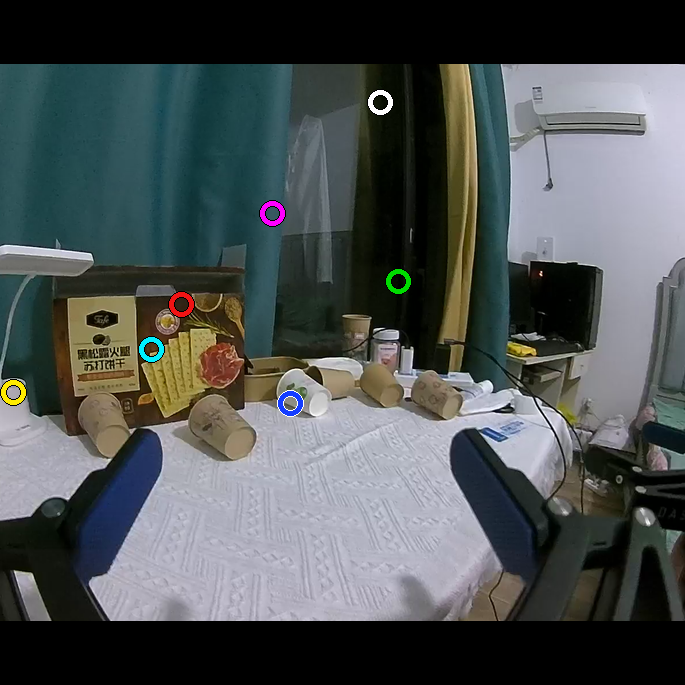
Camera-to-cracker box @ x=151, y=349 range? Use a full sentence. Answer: The cracker box @ x=151, y=349 appears at a camera distance of 50.6 cm.
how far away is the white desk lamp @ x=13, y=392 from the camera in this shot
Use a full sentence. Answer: By my estimate, the white desk lamp @ x=13, y=392 is 37.1 cm from the camera.
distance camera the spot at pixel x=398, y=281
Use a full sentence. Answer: The range from the camera to the spot at pixel x=398, y=281 is 142.3 cm.
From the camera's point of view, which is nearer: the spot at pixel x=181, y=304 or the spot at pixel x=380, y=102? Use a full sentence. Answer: Of the two, the spot at pixel x=181, y=304 and the spot at pixel x=380, y=102, the one nearest the camera is the spot at pixel x=181, y=304.
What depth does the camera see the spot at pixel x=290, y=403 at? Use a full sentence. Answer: The range from the camera to the spot at pixel x=290, y=403 is 65.1 cm.
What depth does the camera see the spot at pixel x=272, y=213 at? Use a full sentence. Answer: The camera is separated from the spot at pixel x=272, y=213 by 68.8 cm.
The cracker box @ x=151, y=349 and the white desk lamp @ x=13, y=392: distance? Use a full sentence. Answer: The cracker box @ x=151, y=349 and the white desk lamp @ x=13, y=392 are 26.1 cm apart.
